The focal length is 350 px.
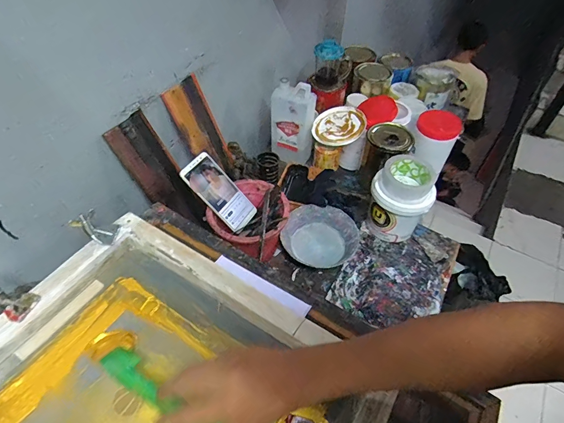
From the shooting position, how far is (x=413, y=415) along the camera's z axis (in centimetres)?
46.5

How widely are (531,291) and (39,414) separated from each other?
1.949 metres

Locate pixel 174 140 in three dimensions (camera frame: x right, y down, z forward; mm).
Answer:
(-234, -156, 773)

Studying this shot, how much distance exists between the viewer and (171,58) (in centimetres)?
67.4

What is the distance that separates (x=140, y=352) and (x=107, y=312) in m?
0.081

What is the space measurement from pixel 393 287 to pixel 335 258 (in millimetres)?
129

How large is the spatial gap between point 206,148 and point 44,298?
415 millimetres

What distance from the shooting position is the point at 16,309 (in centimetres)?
44.5

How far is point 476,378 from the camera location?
324 millimetres

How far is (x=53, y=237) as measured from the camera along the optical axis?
24.22 inches

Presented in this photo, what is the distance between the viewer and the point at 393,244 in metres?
0.772

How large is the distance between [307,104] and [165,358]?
61.1 centimetres

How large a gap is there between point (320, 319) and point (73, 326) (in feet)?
1.108

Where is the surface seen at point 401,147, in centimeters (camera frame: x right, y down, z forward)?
(27.0, -14.4, 78.5)

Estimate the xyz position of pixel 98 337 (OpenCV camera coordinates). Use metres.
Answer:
(-0.240, 0.165, 0.466)

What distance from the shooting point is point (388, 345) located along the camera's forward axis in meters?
0.336

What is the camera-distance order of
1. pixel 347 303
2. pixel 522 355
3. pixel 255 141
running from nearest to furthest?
pixel 522 355 → pixel 347 303 → pixel 255 141

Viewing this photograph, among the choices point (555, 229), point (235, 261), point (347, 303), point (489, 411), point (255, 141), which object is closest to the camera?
point (489, 411)

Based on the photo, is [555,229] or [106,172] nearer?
[106,172]

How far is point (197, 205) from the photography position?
71.0 cm

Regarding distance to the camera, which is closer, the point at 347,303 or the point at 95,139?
the point at 95,139

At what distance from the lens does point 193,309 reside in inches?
19.70

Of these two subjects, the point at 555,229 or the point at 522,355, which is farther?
the point at 555,229
